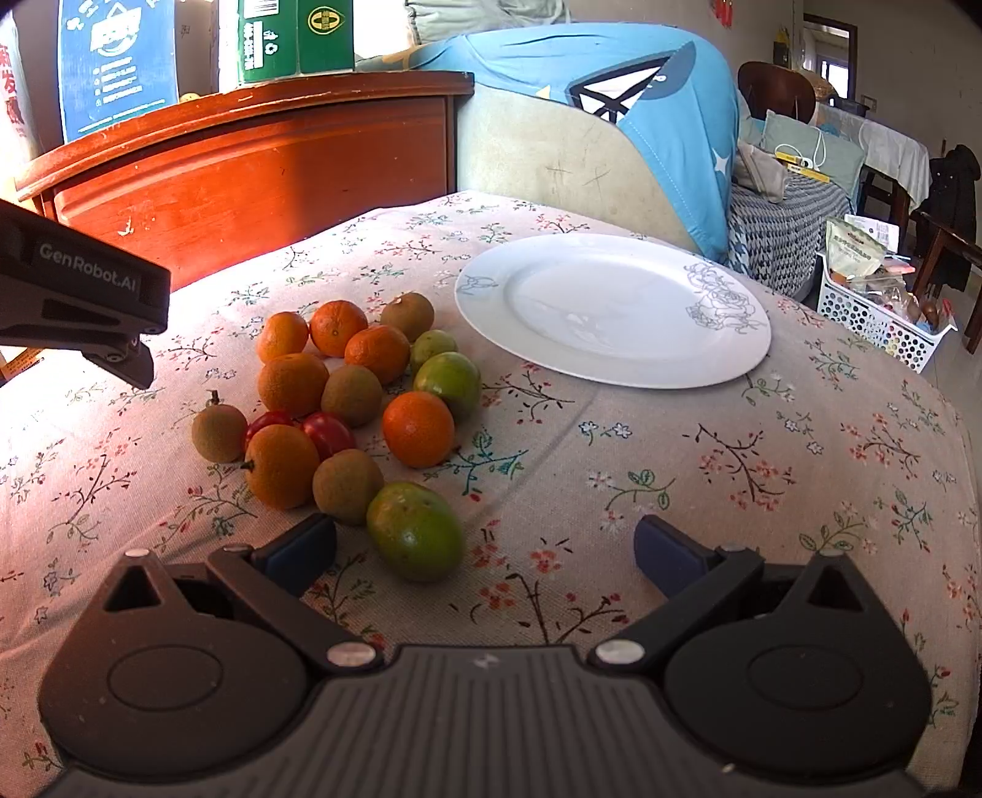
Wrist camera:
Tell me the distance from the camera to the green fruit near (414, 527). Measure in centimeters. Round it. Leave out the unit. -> 13
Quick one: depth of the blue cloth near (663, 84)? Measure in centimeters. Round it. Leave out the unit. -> 30
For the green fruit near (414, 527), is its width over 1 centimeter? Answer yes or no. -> yes
